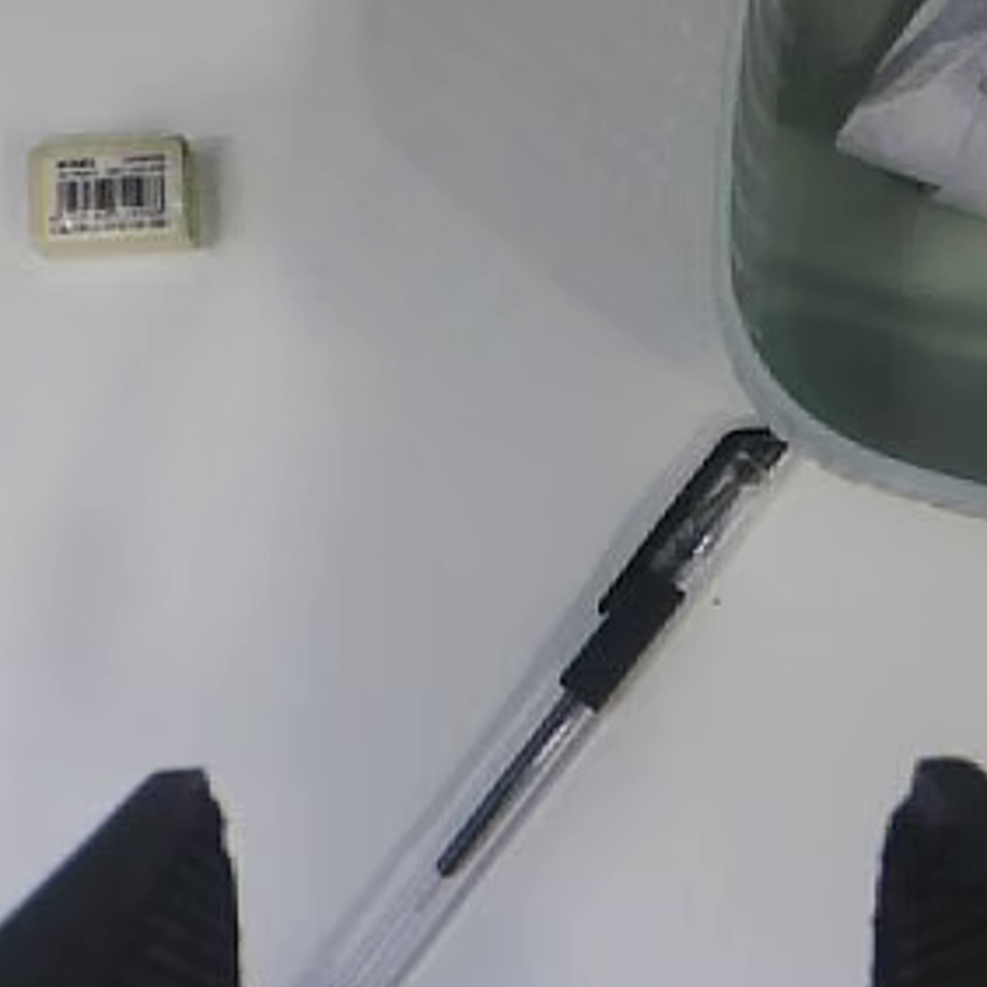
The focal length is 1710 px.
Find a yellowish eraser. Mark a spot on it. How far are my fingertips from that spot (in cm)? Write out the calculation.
Where the fingertips would meet: at (543, 815), depth ≈ 12.1 cm
Yellowish eraser: at (106, 190), depth ≈ 35.5 cm
Forward = object depth − fingertip depth = 35.5 − 12.1 = 23.4 cm
Right of the fingertips ≈ -9.2 cm
Down from the fingertips ≈ -8.0 cm
Total distance = √(forward² + right² + down²) = √(23.4² + (-9.2)² + (-8.0)²) = 26.4 cm
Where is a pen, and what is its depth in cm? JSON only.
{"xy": [495, 799], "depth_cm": 34.8}
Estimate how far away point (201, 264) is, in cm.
36.6
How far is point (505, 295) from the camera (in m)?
0.36
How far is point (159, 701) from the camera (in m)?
0.35
